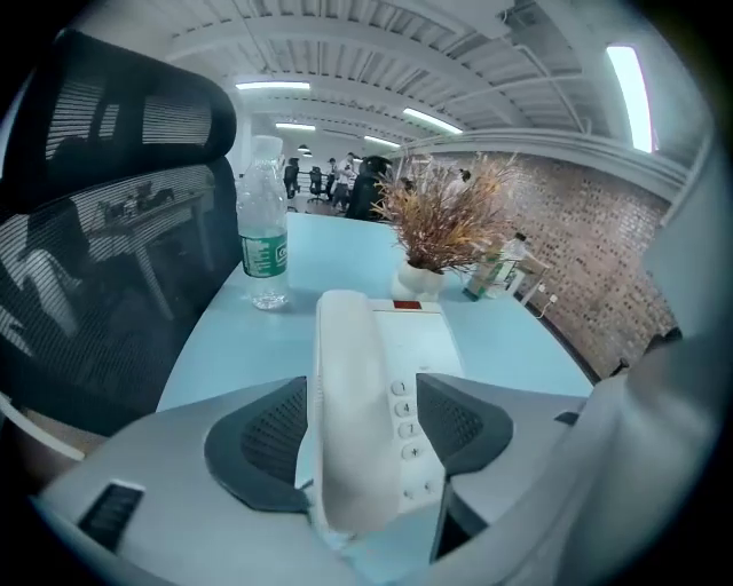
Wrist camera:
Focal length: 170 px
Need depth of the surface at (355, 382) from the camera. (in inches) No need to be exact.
5
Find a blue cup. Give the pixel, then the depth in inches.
Blue cup not visible
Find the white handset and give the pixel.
(349, 390)
